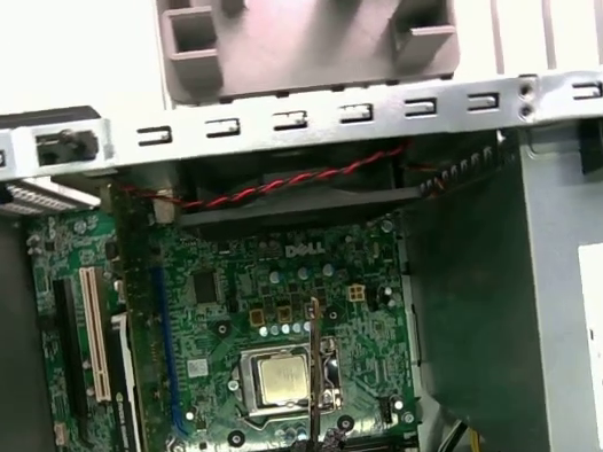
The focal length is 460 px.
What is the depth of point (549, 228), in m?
0.17
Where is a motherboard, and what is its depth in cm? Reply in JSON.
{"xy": [175, 333], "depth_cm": 30.4}
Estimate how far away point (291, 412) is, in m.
0.30
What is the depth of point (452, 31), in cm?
28.0
